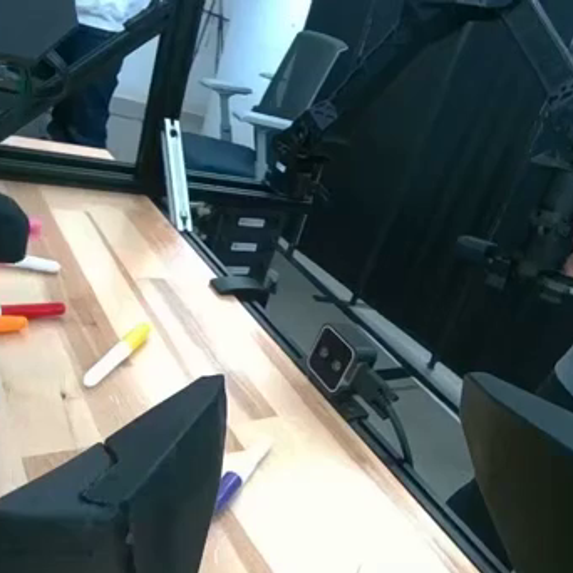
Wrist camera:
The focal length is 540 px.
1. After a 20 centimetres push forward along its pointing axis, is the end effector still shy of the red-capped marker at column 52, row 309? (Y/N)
Y.
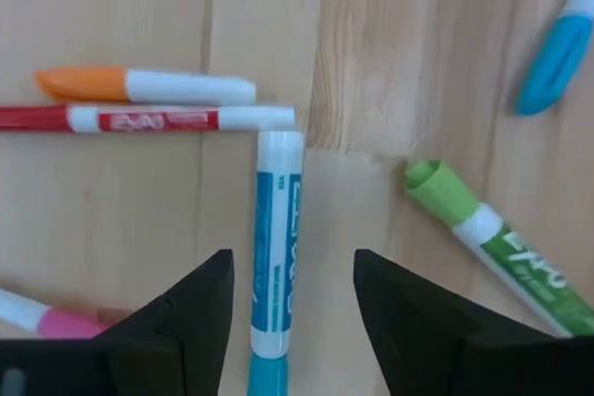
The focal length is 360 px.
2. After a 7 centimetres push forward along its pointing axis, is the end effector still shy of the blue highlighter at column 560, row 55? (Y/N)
N.
